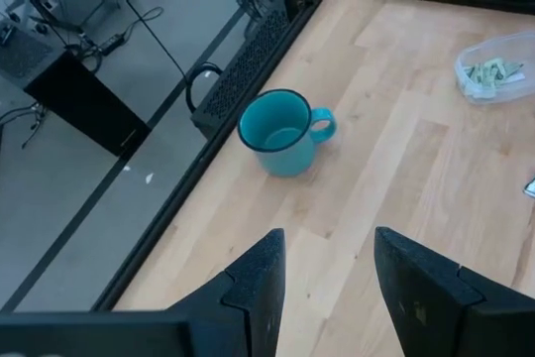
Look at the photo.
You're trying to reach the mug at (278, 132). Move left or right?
Left
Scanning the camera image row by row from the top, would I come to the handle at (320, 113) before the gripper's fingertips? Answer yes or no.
Yes
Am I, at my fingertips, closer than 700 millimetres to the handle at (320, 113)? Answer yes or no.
Yes
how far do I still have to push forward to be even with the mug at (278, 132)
43.7 centimetres
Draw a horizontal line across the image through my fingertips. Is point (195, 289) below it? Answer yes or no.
Yes
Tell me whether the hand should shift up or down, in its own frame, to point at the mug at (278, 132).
Down
